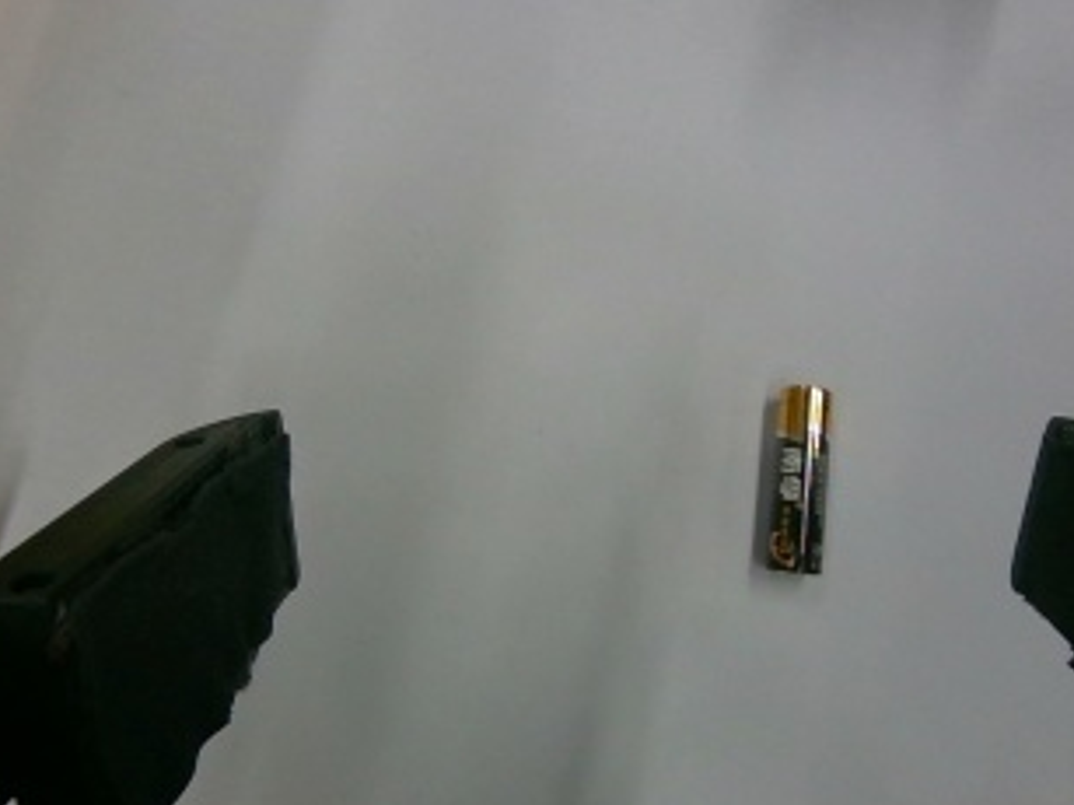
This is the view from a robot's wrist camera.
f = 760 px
Prompt: How wide must the gripper open to fit around the battery (mm)? Digits only.
Response: 14

Prompt: Along whichever side is longest, how long is the battery (mm)? Digits only.
Response: 49

Prompt: What distance is the battery from the camera at (mm)? Digits only.
Response: 201

